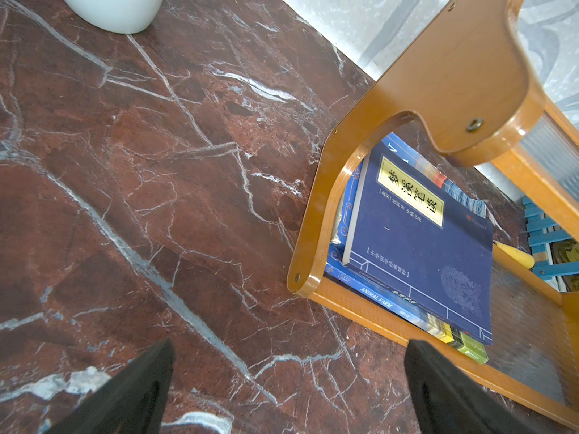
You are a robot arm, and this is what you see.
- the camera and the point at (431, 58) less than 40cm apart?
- Yes
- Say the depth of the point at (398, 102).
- 17.6cm
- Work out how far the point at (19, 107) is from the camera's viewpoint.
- 16.1cm
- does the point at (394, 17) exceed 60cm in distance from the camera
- No
